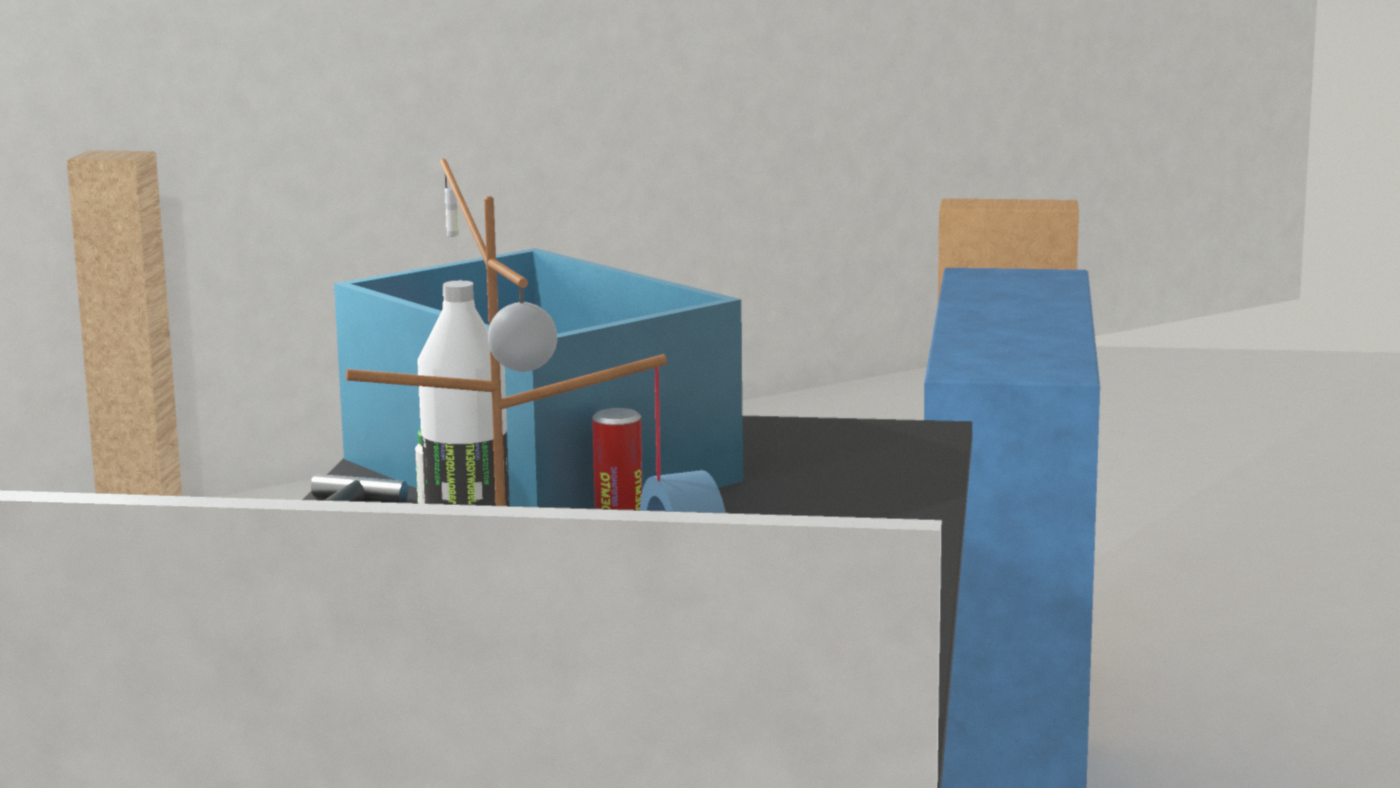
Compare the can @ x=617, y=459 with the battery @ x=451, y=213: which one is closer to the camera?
battery
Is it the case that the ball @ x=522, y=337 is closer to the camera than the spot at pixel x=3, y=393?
Yes.
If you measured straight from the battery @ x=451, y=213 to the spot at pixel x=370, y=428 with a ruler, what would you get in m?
0.69
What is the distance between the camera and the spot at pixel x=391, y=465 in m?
2.74
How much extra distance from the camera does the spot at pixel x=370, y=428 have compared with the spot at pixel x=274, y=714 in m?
1.21
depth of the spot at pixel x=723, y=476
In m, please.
2.70
